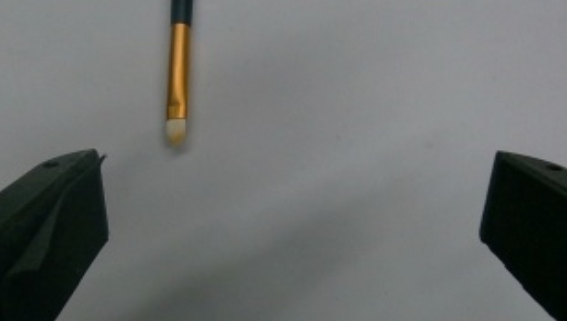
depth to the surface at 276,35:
14.6 cm
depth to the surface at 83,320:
11.3 cm
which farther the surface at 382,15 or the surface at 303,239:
The surface at 382,15
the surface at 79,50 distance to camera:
13.4 cm
